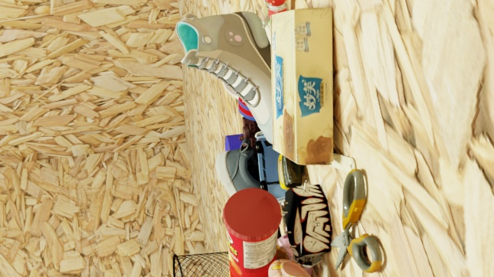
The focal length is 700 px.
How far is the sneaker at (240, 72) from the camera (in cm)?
116.5
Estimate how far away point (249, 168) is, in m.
1.296
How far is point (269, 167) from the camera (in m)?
1.243
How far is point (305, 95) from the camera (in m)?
0.966
